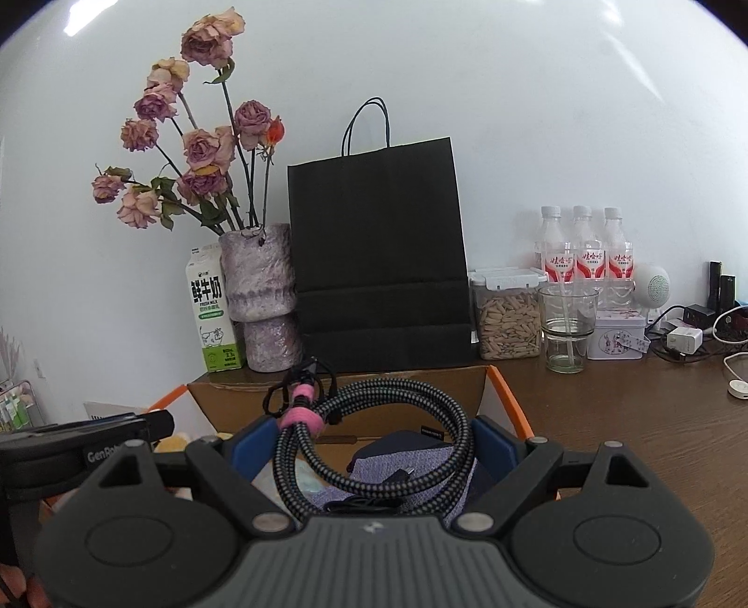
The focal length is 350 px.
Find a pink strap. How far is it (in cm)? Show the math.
Location: (297, 414)
Edge pixels: (282, 416), (324, 424)
Span in the image = √((324 - 282)² + (424 - 416)²) = 43 px
Physical span ≈ 1.8 cm
Depth = focal length · physical span / span in the image = 350 · 1.8 / 43 = 14.7 cm
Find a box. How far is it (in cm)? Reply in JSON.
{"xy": [222, 349], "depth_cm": 59.3}
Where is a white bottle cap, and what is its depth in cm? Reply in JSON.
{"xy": [549, 210], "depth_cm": 47.9}
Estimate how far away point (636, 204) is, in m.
0.47
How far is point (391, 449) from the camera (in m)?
0.26
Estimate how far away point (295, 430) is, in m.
0.13
